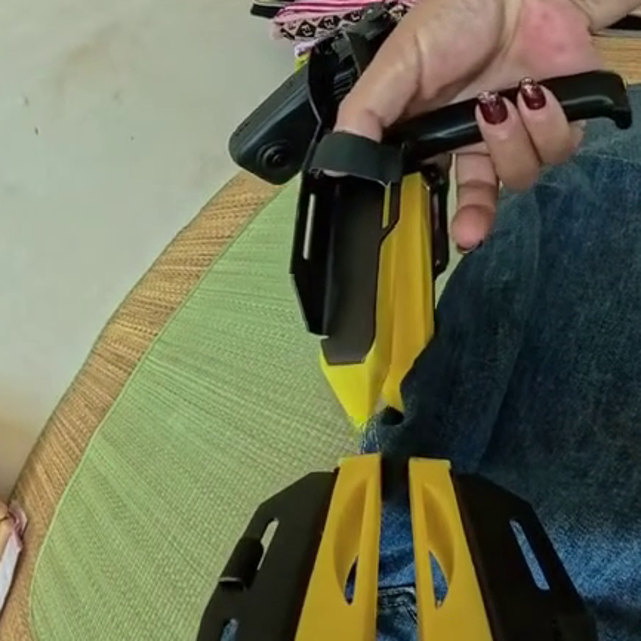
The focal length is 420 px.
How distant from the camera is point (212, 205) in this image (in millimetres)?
1272

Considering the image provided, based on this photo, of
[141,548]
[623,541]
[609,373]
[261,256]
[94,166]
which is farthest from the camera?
[94,166]

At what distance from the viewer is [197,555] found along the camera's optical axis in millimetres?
475

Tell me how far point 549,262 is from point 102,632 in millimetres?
804

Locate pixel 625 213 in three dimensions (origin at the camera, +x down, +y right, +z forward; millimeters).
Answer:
(-158, 347, 424)

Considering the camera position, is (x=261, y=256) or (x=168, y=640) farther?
(x=261, y=256)

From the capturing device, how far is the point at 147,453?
0.67 metres

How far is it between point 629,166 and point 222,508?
2.402 feet

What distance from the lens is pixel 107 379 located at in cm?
94.1

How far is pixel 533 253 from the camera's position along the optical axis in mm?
445

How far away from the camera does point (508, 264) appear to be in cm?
44.9

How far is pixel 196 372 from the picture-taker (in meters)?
0.73

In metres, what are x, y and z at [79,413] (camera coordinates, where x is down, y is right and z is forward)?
(0.181, -0.598, 0.937)

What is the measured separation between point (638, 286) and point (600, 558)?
0.911ft

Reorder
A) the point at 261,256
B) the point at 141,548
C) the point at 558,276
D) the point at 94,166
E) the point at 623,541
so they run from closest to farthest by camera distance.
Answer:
the point at 623,541 → the point at 558,276 → the point at 141,548 → the point at 261,256 → the point at 94,166

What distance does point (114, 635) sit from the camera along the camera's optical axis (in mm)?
464

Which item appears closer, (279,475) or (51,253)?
(279,475)

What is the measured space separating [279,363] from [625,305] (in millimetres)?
457

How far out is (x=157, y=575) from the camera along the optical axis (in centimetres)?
49.2

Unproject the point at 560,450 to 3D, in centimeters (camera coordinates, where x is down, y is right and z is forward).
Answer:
(9.5, 19.5, 29.0)

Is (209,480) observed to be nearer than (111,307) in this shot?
Yes

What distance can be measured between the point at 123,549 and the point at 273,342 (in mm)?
408

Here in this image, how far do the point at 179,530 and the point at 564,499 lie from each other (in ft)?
1.63
